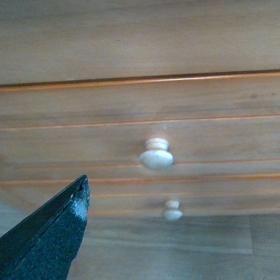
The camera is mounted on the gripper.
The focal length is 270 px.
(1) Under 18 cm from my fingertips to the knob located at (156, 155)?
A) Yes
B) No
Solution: A
